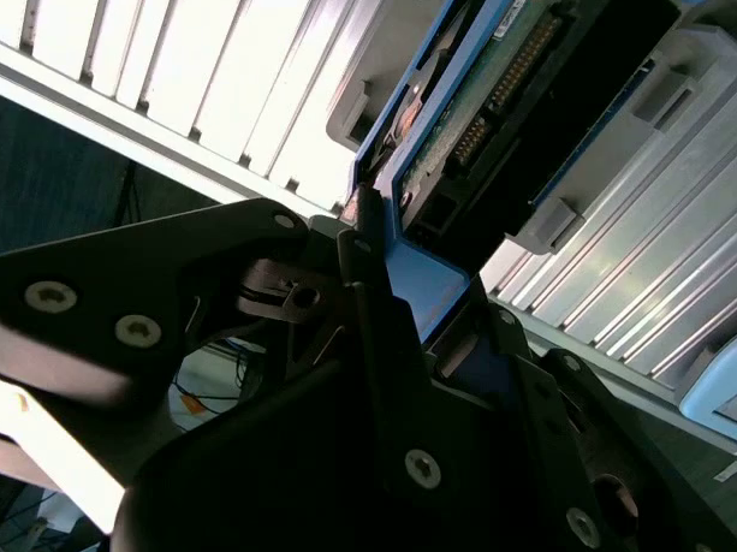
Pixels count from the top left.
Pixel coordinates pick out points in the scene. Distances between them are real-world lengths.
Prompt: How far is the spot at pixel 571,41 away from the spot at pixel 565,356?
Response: Just about 3 in.

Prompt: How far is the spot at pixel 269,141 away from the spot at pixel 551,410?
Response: Just about 12 in.

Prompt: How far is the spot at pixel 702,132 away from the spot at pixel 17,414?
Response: Just about 17 in.

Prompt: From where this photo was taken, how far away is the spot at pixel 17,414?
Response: 3 in.

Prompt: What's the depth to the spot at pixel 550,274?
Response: 16 in, roughly.

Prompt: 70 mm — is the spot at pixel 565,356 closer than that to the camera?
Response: No.

